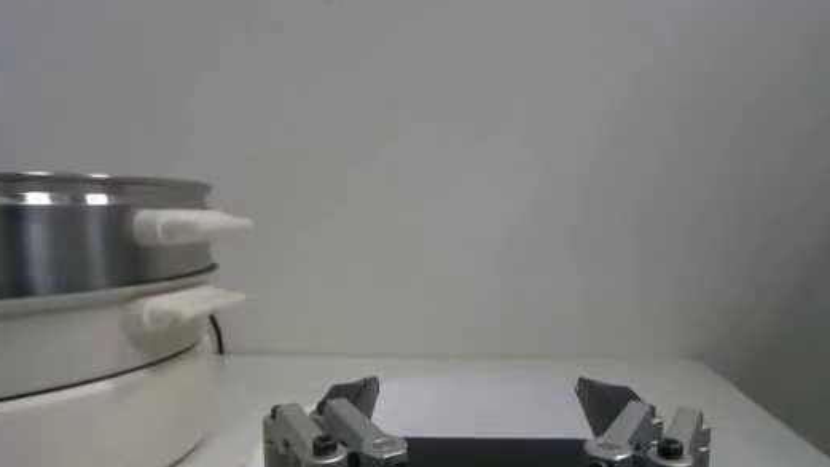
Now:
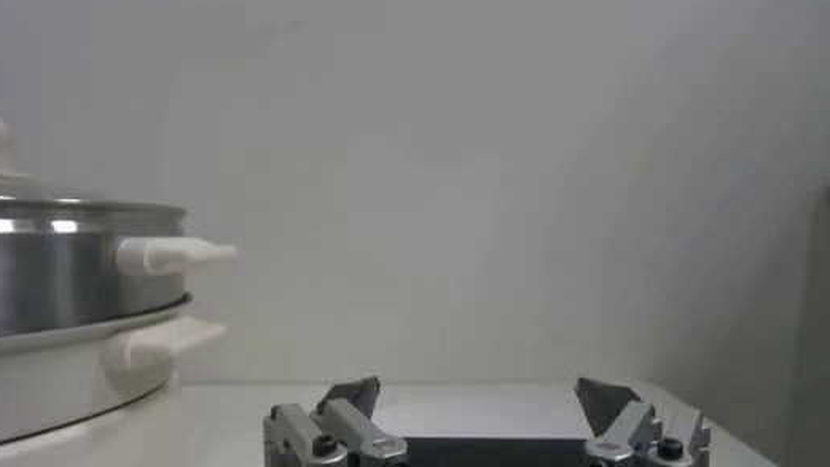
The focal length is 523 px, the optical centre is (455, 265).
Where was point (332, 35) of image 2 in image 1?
[362, 8]
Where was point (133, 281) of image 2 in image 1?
[153, 250]
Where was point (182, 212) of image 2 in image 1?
[206, 187]
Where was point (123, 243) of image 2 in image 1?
[139, 214]
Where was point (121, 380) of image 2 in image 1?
[144, 341]
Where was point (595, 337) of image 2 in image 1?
[635, 310]
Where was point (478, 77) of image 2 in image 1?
[510, 42]
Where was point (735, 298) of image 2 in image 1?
[793, 271]
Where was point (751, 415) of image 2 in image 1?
[810, 396]
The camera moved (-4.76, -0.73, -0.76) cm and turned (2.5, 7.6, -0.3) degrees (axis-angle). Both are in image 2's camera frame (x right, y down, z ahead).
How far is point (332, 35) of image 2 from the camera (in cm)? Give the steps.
Match in image 1: (362, 8)
Lens distortion: small
Without the rotation = (362, 8) rotated by (-2.5, -7.6, 0.3) degrees = (292, 27)
Parallax in x = 292 - 332 = -40 px
Pixels from centre = 292 - 455 = -163 px
Depth = (focal length * move right - pixels from centre * move ahead) / parallax = (523 * (-4.76) - (-163) * (-0.76)) / (-40) = (-2489.48 - 123.88) / (-40) = -2613.36 / (-40) = 65.3 cm
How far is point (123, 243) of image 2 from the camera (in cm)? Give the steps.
Match in image 1: (139, 214)
Lens distortion: small
Without the rotation = (139, 214) rotated by (-2.5, -7.6, 0.3) degrees = (37, 231)
Parallax in x = 37 - 123 = -86 px
Pixels from centre = 37 - 455 = -418 px
Depth = (focal length * move right - pixels from centre * move ahead) / parallax = (523 * (-4.76) - (-418) * (-0.76)) / (-86) = (-2489.48 - 317.68) / (-86) = -2807.16 / (-86) = 32.6 cm
